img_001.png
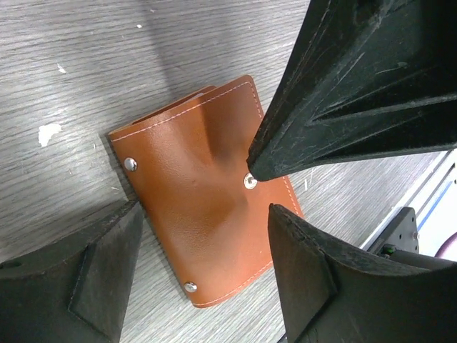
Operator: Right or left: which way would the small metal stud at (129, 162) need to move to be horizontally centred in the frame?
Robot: right
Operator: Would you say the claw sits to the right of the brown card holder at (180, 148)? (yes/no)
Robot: yes
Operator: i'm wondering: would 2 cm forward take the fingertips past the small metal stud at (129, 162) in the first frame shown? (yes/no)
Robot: yes
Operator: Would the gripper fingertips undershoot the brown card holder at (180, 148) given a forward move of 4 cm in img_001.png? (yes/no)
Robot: no
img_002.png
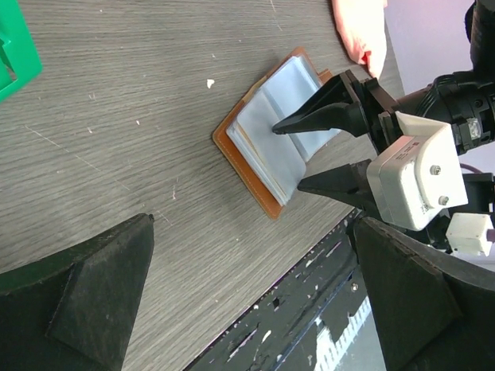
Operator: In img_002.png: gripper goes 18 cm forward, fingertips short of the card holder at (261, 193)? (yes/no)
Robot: no
